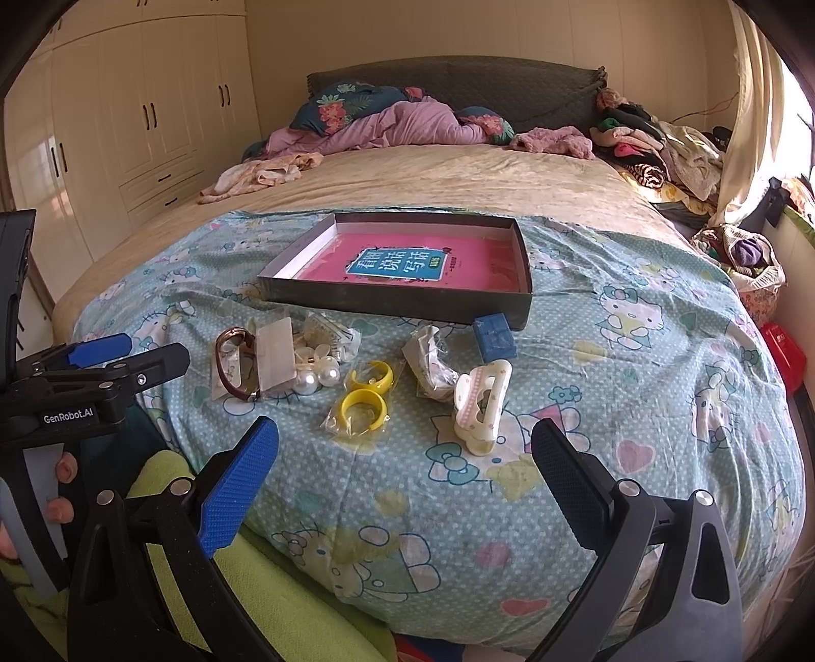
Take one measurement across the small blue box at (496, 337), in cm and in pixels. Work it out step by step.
True size ≈ 3.3 cm
Edge pixels: (476, 343), (512, 333)
Size in the image = sqrt((512 - 476)^2 + (343 - 333)^2) = 37 px
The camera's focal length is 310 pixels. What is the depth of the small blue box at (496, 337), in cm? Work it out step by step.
Distance from the camera = focal length * true size / size in the image = 310 * 3.3 / 37 = 27.6 cm
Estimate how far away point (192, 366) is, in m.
0.29
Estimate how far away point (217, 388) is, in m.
0.27
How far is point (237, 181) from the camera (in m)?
1.00
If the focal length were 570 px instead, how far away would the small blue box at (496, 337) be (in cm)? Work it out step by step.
Distance from the camera = focal length * true size / size in the image = 570 * 3.3 / 37 = 50.8 cm
